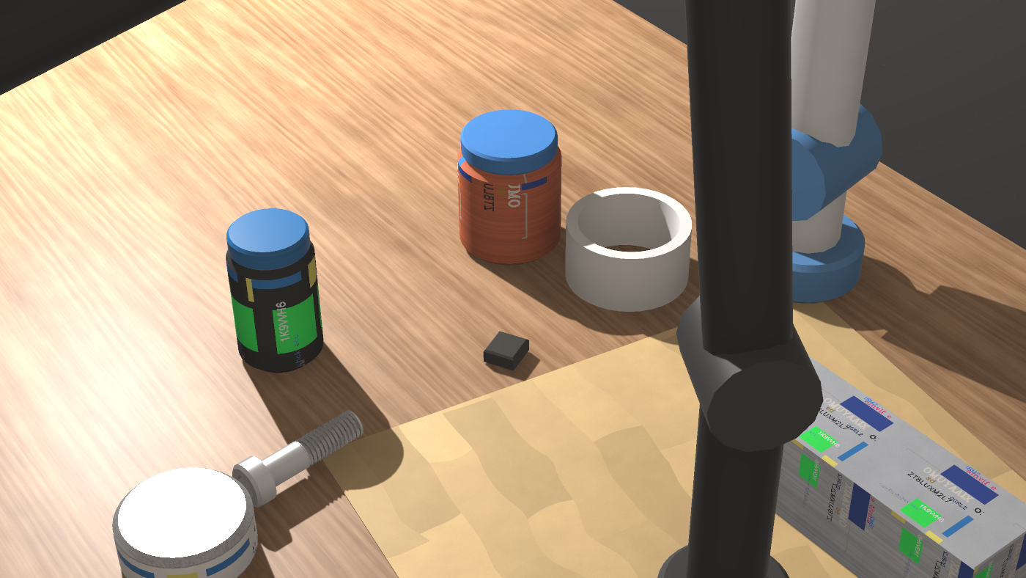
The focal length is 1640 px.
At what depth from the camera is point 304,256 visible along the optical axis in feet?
3.641

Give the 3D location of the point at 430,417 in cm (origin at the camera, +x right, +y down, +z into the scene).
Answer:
(-5.6, 8.7, 111.1)

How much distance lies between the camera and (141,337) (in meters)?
1.185

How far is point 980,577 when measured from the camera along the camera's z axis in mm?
914

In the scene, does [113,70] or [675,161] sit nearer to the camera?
[675,161]

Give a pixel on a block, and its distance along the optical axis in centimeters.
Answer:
[506,350], 115.0 centimeters

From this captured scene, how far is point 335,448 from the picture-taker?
1069 mm

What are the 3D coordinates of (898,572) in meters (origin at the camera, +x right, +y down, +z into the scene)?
(0.226, 0.166, 0.959)

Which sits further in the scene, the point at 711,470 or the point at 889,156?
the point at 889,156

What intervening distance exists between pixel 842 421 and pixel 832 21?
27.2 centimetres

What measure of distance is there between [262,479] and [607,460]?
225 mm

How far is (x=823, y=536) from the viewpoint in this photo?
1004 mm

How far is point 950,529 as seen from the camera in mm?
927

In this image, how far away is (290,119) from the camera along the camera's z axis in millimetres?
1425

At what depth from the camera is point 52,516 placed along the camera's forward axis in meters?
1.041

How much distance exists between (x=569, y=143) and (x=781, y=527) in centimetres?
47.1

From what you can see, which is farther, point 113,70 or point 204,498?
point 113,70

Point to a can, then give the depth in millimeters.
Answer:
[185, 527], 983 millimeters

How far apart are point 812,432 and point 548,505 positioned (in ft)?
0.573
